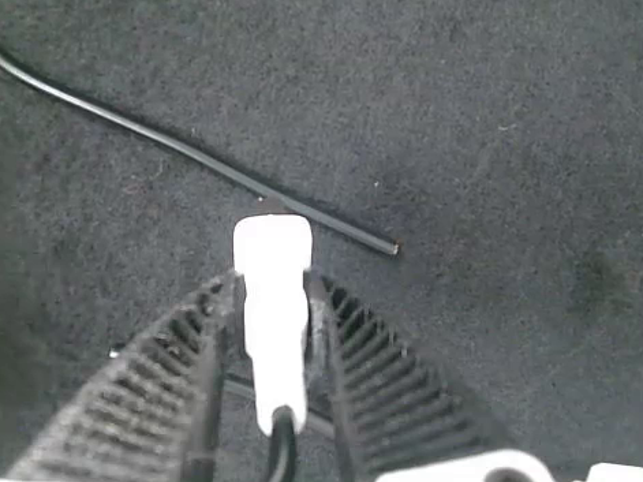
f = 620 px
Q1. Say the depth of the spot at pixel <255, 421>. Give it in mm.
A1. Roughly 180 mm from the viewpoint.

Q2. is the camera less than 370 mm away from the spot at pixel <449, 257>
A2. yes

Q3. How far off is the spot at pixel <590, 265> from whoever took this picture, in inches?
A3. About 7.0 in.

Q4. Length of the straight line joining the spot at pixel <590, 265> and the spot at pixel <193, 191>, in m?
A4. approx 0.114 m

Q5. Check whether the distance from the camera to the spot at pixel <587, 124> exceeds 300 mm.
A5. no

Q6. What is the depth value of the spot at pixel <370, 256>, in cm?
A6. Somewhere near 17.5 cm.

